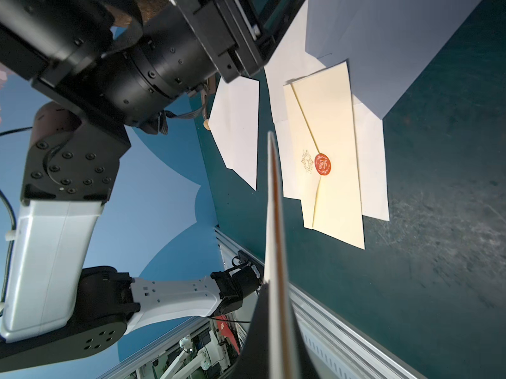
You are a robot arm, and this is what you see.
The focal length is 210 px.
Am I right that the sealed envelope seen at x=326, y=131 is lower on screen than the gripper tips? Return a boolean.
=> false
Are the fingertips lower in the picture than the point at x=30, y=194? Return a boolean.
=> true
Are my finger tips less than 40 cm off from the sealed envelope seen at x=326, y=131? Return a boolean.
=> true
